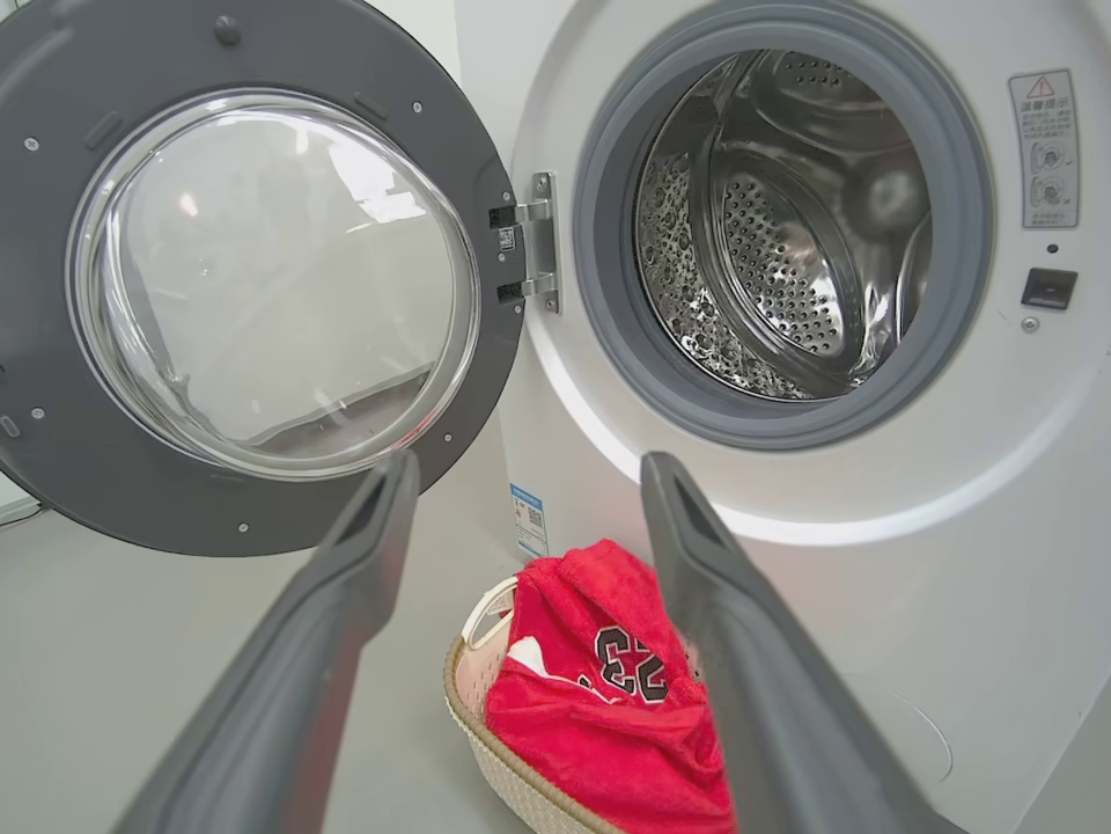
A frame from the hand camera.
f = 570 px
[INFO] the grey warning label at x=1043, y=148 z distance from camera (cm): 29
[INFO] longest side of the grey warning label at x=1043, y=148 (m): 0.08
